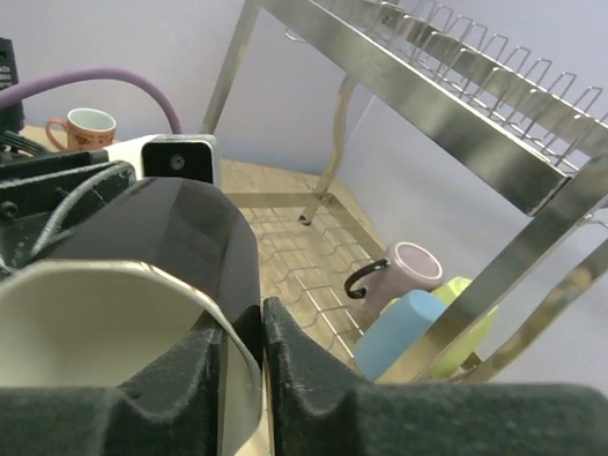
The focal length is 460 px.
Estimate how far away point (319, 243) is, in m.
0.80
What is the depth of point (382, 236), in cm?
89.2
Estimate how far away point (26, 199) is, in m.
0.20
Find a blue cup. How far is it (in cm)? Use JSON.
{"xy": [406, 321], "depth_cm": 48.3}
